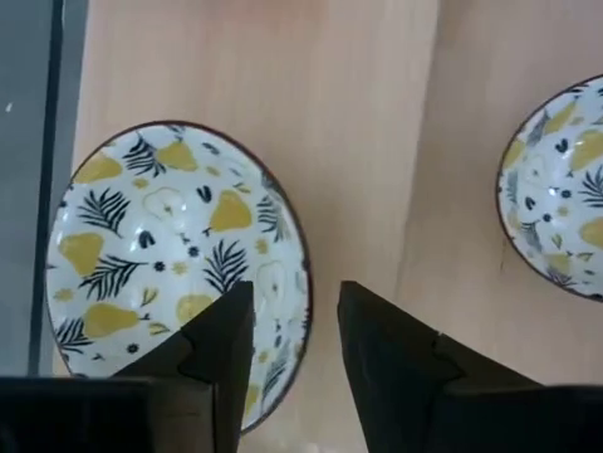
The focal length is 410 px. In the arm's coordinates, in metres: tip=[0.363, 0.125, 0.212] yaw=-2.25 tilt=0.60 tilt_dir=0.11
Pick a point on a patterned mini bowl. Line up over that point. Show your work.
Patterned mini bowl: at (578, 165)
Going straight down, the gripper lands at: (400, 271)
Offset right in the image ≈ 0.110 m
Offset up in the image ≈ 0.068 m
Image right, in the arm's axes = (cos(yaw), sin(yaw)) = (cos(-2.25), sin(-2.25)) = (-0.628, -0.778)
Image up, in the arm's axes = (-sin(yaw), cos(yaw)) = (0.778, -0.628)
Move = offset right × image right + offset up × image up = 0.110 × (-0.628, -0.778) + 0.068 × (0.778, -0.628) = (-0.016, -0.128) m
Target = tip + move = (0.363, 0.125) + (-0.016, -0.128) = (0.347, -0.003) m
Distance to move = √((-0.016)² + (-0.128)²) = 0.129 m
Lined up before moving (within 0.02 m)? 0.129 ≥ 0.02, so no
